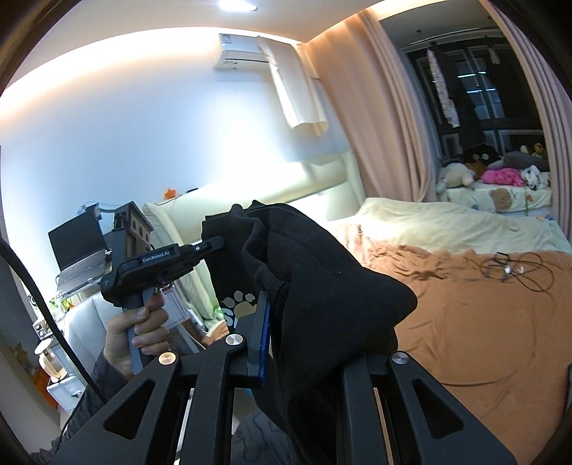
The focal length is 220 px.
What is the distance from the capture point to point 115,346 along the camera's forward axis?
179 mm

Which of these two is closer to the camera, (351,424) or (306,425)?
(351,424)

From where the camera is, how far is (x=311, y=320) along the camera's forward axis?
9.2 cm

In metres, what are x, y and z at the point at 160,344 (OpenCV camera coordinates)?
(-0.128, 0.105, 0.194)

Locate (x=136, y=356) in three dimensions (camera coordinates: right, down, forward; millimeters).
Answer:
(-151, 115, 174)

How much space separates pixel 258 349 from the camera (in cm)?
7.6

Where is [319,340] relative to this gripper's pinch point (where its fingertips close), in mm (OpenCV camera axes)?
(13, 2, -45)

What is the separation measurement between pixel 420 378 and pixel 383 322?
0.094 ft

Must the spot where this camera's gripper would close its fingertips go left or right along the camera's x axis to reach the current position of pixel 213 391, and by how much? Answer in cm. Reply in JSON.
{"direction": "left", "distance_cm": 2.3}

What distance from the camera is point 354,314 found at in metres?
0.085

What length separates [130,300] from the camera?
19.3 centimetres

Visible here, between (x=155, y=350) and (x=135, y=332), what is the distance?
2.7 cm

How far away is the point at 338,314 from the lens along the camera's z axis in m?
0.089

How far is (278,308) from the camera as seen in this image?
11.2 centimetres

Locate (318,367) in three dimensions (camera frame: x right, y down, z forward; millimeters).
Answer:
(13, 46, 75)

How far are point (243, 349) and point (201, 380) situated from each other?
0.070 ft

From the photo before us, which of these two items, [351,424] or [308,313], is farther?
[308,313]

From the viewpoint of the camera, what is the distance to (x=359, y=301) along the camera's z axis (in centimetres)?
9.0

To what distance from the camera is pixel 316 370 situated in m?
0.075

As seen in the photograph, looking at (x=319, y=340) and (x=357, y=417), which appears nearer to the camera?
(x=357, y=417)

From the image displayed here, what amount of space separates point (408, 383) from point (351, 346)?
0.087ft

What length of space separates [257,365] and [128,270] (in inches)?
6.39

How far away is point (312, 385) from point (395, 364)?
0.104ft

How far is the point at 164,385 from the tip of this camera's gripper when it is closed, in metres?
0.084
